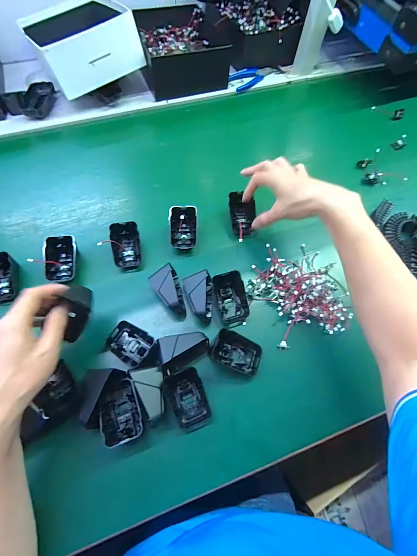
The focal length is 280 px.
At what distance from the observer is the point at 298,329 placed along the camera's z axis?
0.401 m

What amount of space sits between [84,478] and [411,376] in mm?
371

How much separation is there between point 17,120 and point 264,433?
779 mm

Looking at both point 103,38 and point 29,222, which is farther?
point 103,38

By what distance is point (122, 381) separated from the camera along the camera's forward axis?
0.348 metres

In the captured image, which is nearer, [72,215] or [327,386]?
[327,386]

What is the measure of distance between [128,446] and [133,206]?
1.263 ft

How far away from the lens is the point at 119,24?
1.747 ft

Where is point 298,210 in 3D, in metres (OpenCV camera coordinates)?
(0.115, -0.086, 0.354)

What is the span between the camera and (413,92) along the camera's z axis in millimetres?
765

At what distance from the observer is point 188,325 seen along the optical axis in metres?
0.400

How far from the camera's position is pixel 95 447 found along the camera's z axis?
0.335 meters

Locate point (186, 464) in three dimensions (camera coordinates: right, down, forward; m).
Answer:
(-0.027, 0.226, 0.336)

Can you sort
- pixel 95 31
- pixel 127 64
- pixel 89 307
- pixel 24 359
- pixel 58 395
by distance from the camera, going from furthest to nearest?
pixel 127 64
pixel 95 31
pixel 58 395
pixel 89 307
pixel 24 359

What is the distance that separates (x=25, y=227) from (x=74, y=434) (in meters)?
0.329

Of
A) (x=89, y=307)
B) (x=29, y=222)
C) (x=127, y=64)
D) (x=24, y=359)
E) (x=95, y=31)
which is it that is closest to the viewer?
(x=24, y=359)

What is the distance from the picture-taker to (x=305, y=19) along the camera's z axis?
25.60 inches

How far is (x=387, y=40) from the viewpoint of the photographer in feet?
1.995

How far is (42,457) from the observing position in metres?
0.328

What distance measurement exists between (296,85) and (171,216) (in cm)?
56.2

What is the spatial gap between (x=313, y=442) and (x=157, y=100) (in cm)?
72.1

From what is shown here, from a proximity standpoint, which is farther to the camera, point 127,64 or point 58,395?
point 127,64

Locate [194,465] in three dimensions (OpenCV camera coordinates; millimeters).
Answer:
(-17, 228, 336)
